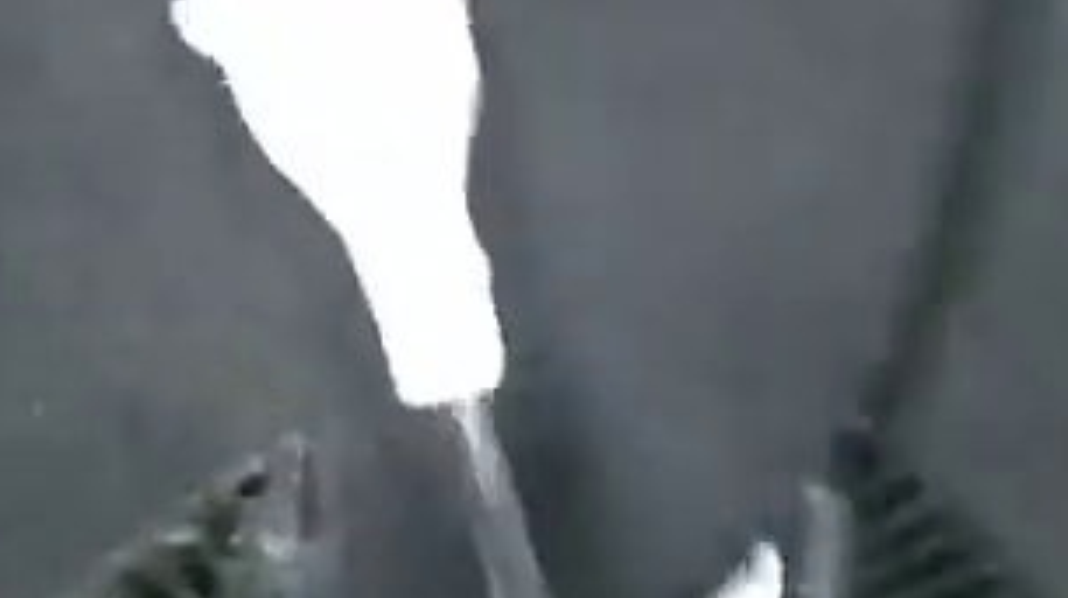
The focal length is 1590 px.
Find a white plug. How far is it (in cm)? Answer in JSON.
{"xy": [341, 50], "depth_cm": 13.8}
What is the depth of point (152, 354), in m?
0.159
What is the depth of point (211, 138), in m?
0.148
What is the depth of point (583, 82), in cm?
14.6
